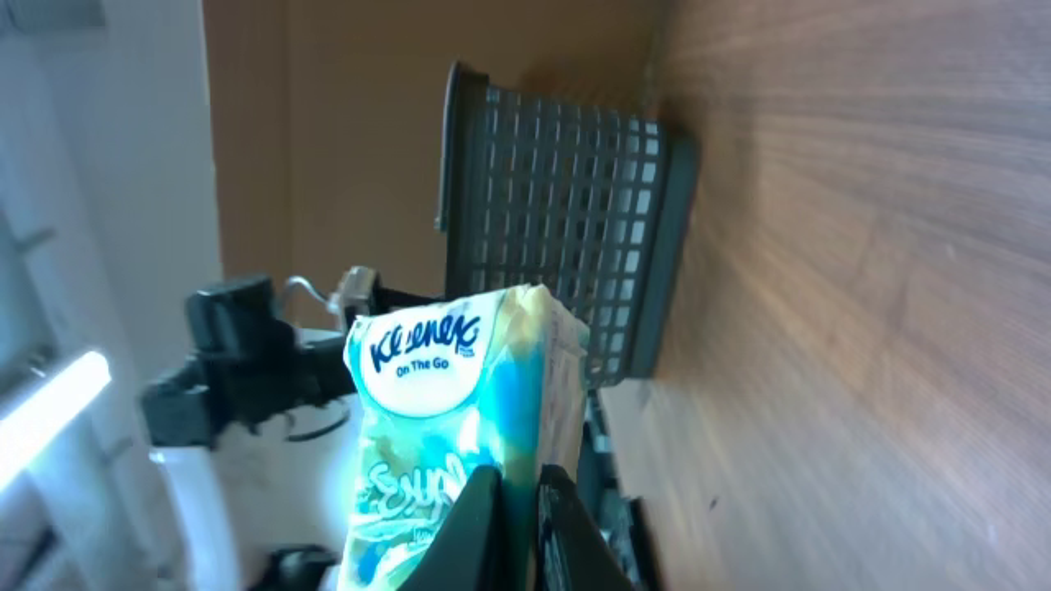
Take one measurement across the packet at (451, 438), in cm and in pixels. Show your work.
True span ≈ 4.6 cm
Edge pixels: (360, 436), (580, 441)
Apparent span = sqrt((580 - 360)^2 + (441 - 436)^2) = 220 px
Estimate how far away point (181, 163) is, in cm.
237.2
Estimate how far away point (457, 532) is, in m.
0.068
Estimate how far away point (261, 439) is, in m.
0.525
